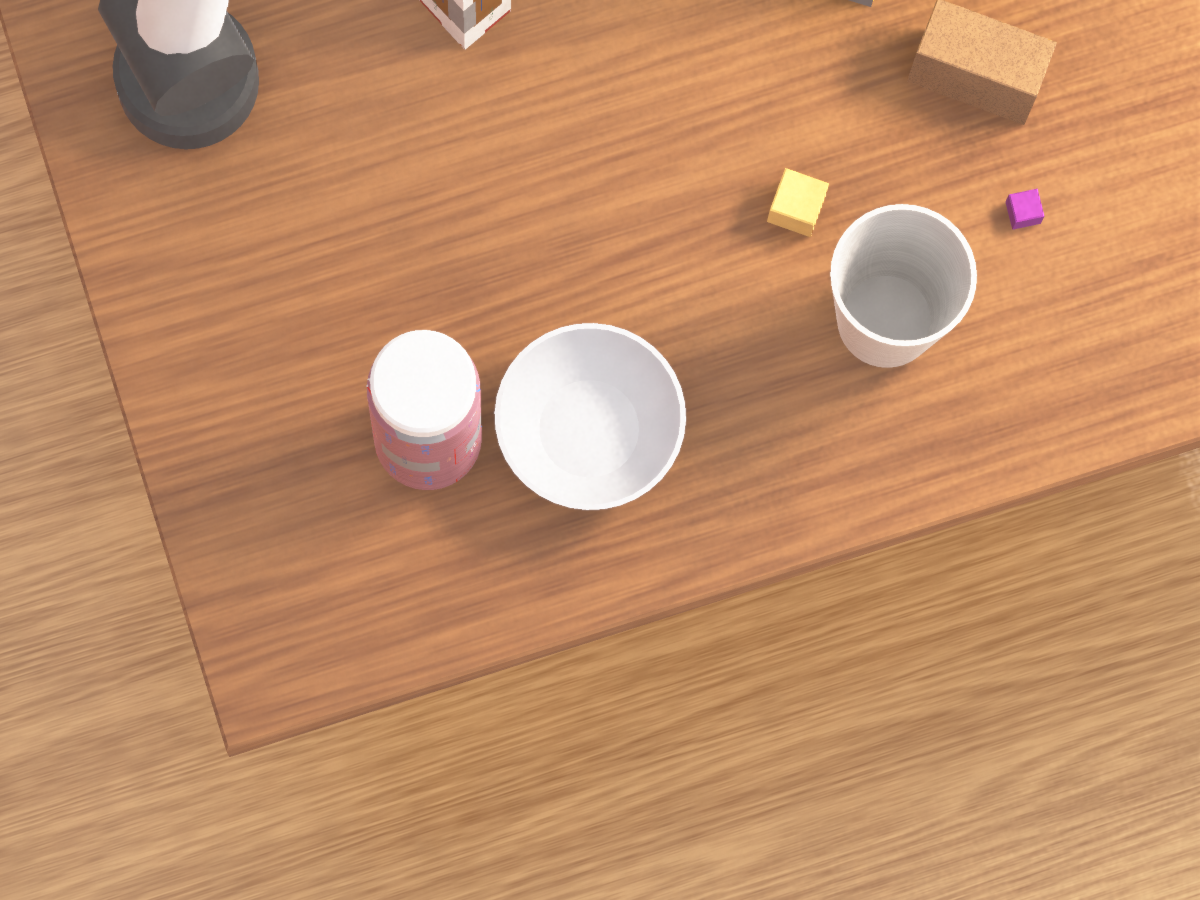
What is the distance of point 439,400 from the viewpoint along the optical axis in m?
2.108

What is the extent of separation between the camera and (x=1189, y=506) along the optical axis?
2.887 metres

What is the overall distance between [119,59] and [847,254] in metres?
0.436

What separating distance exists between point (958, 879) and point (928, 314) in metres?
0.677

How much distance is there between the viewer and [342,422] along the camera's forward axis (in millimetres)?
2256

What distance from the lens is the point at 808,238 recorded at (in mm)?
2286

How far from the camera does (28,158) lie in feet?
9.586

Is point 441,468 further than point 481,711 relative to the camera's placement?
No

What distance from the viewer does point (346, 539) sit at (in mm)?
2242

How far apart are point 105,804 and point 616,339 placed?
756mm

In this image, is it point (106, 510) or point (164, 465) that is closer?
point (164, 465)

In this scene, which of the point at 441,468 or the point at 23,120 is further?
the point at 23,120

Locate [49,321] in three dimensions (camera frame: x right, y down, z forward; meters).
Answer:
(-0.406, -0.095, 2.896)

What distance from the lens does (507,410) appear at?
87.99 inches

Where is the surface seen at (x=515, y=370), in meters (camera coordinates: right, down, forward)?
(-0.048, -0.045, 2.231)

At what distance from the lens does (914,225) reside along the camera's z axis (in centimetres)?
220.3

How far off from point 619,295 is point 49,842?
0.770 metres
